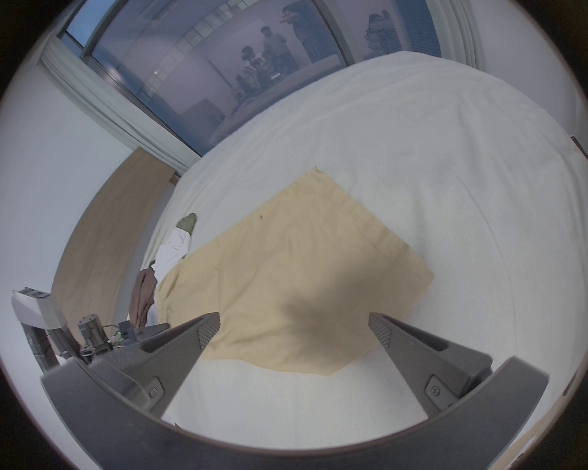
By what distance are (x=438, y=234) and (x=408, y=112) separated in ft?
0.984

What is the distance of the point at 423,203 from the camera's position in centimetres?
14.7

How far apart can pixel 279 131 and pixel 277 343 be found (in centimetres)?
55.7

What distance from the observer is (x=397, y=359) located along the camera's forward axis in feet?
0.188

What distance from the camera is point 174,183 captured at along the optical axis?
1.054 metres

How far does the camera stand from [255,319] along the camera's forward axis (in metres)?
0.192

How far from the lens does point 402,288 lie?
5.13 inches

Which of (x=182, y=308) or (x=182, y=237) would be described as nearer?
(x=182, y=308)

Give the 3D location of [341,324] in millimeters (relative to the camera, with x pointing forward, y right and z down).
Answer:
(152, 52, 94)

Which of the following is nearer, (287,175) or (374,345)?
(374,345)

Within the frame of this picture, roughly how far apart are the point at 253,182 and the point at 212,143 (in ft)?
3.447

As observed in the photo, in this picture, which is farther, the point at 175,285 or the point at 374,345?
the point at 175,285

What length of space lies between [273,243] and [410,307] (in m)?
0.199

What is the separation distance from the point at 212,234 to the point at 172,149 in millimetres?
1080

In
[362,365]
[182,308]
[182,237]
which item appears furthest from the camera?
[182,237]

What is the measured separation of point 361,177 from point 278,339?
0.246 meters

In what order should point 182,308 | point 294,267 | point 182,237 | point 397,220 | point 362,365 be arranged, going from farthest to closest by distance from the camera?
point 182,237, point 182,308, point 294,267, point 397,220, point 362,365

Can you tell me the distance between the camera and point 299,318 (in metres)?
0.171

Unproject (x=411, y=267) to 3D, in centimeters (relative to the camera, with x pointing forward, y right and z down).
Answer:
(13.2, 11.7, 3.1)

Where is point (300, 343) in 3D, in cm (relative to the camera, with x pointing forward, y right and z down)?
(15.3, 0.8, 11.8)

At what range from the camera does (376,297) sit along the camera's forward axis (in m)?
0.144

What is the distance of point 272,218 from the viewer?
0.273 meters

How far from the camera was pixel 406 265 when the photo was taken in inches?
5.37
